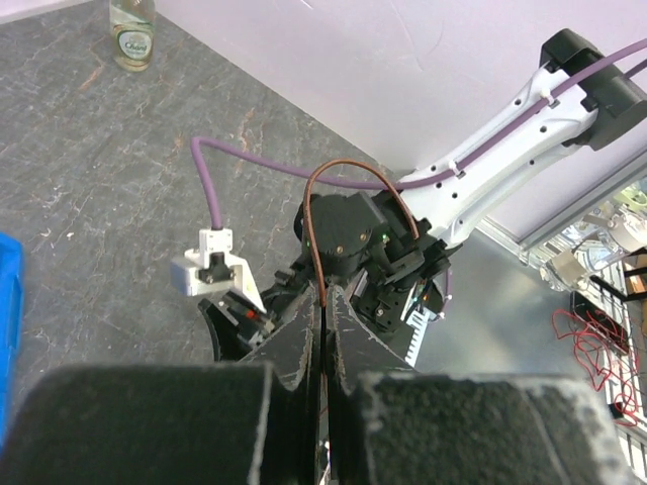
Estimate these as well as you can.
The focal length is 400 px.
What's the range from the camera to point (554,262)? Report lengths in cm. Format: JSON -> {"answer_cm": 83.6}
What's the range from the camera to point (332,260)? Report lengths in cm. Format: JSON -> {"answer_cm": 31.8}
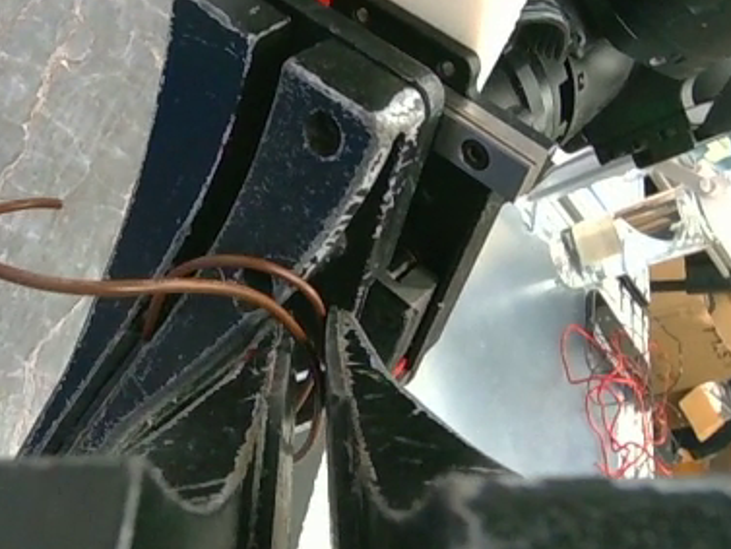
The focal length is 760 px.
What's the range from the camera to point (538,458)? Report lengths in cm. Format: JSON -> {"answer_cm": 69.1}
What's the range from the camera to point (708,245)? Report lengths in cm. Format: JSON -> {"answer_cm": 77.7}
